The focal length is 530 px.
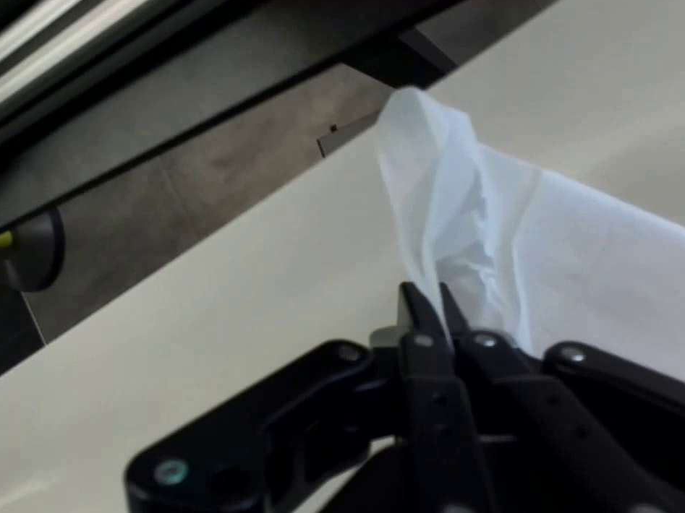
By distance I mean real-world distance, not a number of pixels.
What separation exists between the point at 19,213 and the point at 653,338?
1.351 ft

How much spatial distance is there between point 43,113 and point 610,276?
1.183 ft

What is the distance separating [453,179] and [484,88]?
0.064 meters

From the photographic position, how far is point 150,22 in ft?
0.970

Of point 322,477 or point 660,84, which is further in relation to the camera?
point 660,84

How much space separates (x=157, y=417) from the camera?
0.305m

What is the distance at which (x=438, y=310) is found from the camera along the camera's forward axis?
147 mm

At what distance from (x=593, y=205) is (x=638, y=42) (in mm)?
58

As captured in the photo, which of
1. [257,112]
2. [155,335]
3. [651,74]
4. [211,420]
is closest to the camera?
[211,420]

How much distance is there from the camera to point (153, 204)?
1484 mm

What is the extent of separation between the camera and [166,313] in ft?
0.960

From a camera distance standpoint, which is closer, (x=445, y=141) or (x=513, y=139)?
(x=445, y=141)

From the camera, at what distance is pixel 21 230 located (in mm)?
1727

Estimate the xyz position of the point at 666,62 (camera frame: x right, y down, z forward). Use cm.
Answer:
(11.0, -6.6, 18.5)

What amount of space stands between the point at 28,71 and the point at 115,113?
53mm

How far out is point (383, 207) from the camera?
9.16 inches

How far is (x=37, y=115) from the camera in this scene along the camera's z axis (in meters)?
0.360

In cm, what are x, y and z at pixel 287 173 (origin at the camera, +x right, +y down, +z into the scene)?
(-13.5, -20.2, 129.4)

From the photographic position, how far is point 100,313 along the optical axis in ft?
1.031

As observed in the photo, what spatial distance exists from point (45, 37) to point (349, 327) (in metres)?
0.247

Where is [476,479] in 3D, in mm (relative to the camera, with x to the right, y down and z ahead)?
(19, 31, 75)

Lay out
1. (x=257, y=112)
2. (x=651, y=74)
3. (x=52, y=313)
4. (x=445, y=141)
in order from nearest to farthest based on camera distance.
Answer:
(x=445, y=141)
(x=651, y=74)
(x=257, y=112)
(x=52, y=313)

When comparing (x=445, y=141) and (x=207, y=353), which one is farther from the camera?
(x=207, y=353)
